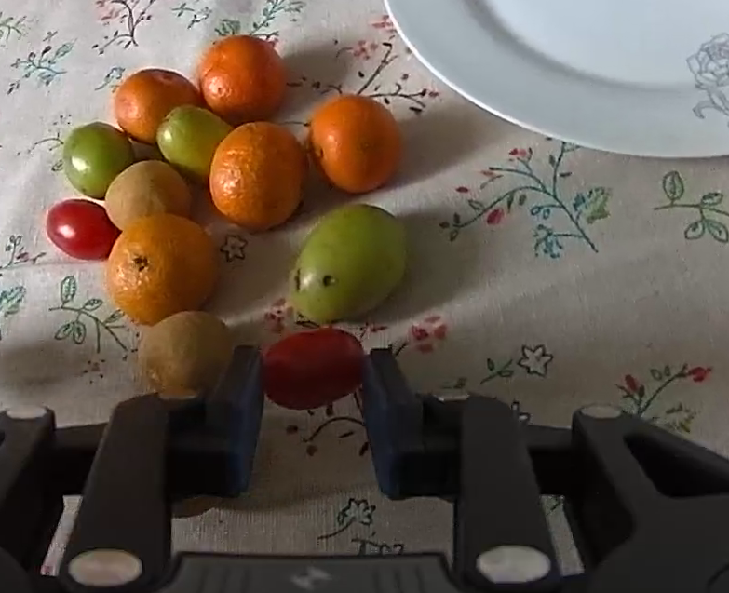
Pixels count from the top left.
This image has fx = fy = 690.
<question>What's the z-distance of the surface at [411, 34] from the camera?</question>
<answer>The camera is 22.7 centimetres from the surface at [411, 34].</answer>
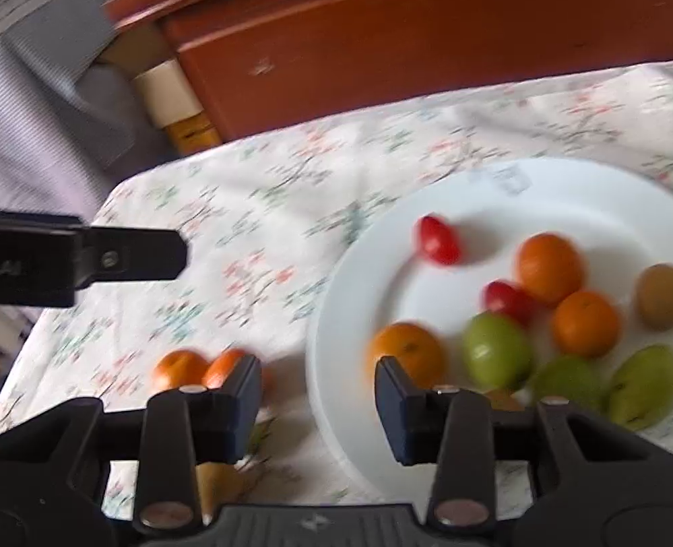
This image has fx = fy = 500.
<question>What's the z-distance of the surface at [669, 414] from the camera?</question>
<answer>The camera is 15.6 centimetres from the surface at [669, 414].</answer>
